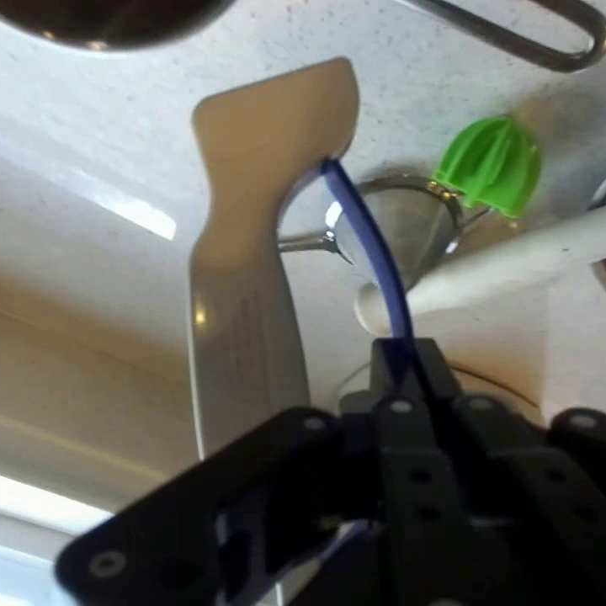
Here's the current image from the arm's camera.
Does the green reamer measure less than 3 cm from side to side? No
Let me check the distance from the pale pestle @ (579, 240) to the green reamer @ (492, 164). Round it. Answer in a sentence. The pale pestle and the green reamer sit about 7 cm from each other.
